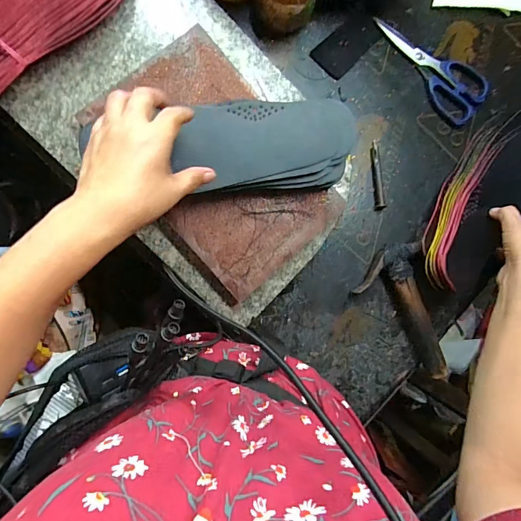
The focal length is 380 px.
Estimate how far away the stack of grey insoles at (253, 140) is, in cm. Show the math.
Edge pixels: (172, 147), (356, 140)
True size parallel to the image plane ≈ 20.9 cm
Size in the image = sqrt((356 - 172)^2 + (147 - 140)^2) = 184 px
Distance = focal length * true size / size in the image = 380 * 20.9 / 184 = 43.2 cm
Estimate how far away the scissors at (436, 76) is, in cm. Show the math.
Edge pixels: (373, 18), (483, 102)
True size parallel to the image plane ≈ 19.0 cm
Size in the image = sqrt((483 - 373)^2 + (102 - 18)^2) = 138 px
Distance = focal length * true size / size in the image = 380 * 19.0 / 138 = 52.3 cm
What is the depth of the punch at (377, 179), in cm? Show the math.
Edge pixels: (375, 140), (380, 211)
True size parallel to the image plane ≈ 9.6 cm
Size in the image = sqrt((380 - 375)^2 + (211 - 140)^2) = 71 px
Distance = focal length * true size / size in the image = 380 * 9.6 / 71 = 51.4 cm
